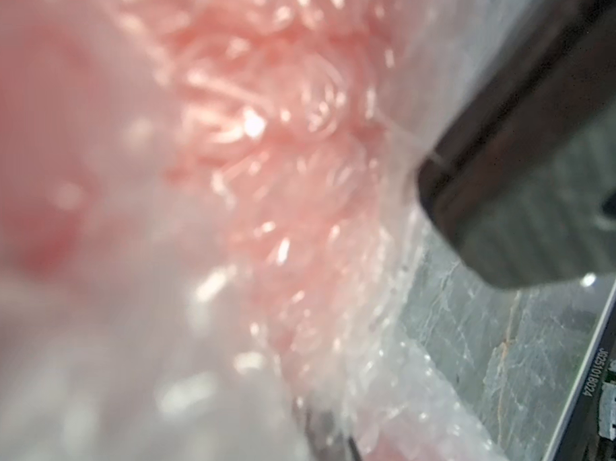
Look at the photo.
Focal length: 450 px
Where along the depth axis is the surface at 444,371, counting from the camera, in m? about 0.21 metres
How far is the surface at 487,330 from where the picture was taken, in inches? about 9 inches
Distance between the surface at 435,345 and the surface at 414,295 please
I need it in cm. about 3 centimetres
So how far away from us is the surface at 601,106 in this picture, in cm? about 5 centimetres
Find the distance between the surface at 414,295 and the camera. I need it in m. about 0.19 metres
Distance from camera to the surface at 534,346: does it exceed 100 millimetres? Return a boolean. true
